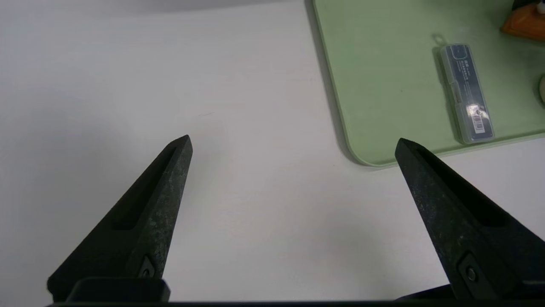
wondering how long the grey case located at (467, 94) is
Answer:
0.126 m
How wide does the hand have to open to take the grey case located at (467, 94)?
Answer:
0.036 m
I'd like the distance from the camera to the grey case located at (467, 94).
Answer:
0.326 m
